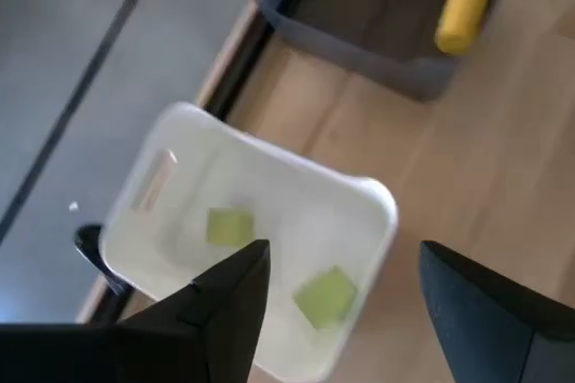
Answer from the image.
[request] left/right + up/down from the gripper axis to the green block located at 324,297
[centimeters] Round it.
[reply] left by 1, down by 9
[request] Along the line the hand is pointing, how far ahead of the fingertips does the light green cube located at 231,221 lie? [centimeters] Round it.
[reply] 17
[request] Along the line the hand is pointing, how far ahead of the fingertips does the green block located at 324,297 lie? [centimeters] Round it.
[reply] 10
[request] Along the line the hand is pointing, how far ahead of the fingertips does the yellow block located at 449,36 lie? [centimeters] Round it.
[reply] 21
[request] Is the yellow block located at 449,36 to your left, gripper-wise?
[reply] No.
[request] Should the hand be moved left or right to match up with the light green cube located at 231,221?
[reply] left
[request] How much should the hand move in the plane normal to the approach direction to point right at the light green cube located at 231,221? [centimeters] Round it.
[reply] left by 8, down by 6
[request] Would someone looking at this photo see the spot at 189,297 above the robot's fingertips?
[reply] No.
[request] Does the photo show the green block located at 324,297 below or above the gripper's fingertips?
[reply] Below.
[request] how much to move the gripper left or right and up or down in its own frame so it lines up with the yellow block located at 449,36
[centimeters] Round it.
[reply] right by 9, up by 8
